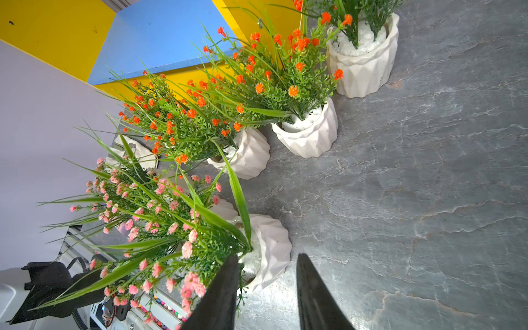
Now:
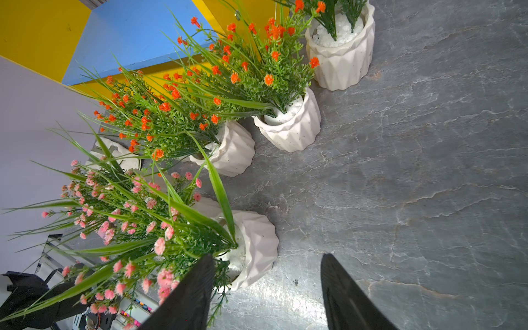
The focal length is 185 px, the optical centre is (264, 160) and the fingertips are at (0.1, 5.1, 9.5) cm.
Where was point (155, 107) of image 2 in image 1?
[179, 111]
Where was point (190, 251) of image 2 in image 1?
[213, 255]
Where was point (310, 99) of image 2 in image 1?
[330, 108]
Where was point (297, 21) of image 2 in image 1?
[322, 32]
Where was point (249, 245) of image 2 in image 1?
[265, 250]
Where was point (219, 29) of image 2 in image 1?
[243, 38]
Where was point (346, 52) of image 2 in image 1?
[368, 61]
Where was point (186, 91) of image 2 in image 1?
[208, 97]
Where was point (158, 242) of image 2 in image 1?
[186, 246]
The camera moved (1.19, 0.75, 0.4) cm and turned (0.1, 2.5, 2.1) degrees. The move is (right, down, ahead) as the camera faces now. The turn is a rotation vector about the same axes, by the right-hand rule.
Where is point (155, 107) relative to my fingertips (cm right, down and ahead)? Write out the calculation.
Same point in image 1: (179, 111)
Lens distortion: small
With the camera's turn undone = (179, 111) rotated by (-0.1, -2.5, -2.1) degrees = (167, 114)
Shift in x = 167 - 155 = 12 px
Pixels from centre = 167 - 264 = -97 px
Depth = (focal length * move right - pixels from centre * move ahead) / shift = (185 * 1.19 - (-97) * 0.4) / 12 = (220.15 - (-38.8)) / 12 = 258.95 / 12 = 21.6 cm
Right of the camera: about -12.8 cm
Down from the camera: about -5.8 cm
Offset = (right, down, depth) - fingertips = (-12.8, -5.8, 21.6) - (0.1, 5.1, 9.5) = (-12.9, -10.9, 12.1) cm
Between the fingers? no
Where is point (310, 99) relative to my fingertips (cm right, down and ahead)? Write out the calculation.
Same point in image 1: (330, 108)
Lens distortion: small
With the camera's turn undone = (330, 108) rotated by (-0.1, -2.5, -2.1) degrees = (319, 107)
Shift in x = 319 - 310 = 9 px, too small to triangulate
Depth by eye: about 23.5 cm
Right of the camera: about 5.8 cm
Down from the camera: about -7.2 cm
Offset = (right, down, depth) - fingertips = (5.8, -7.2, 23.5) - (0.1, 5.1, 9.5) = (5.7, -12.3, 14.0) cm
Between the fingers? no
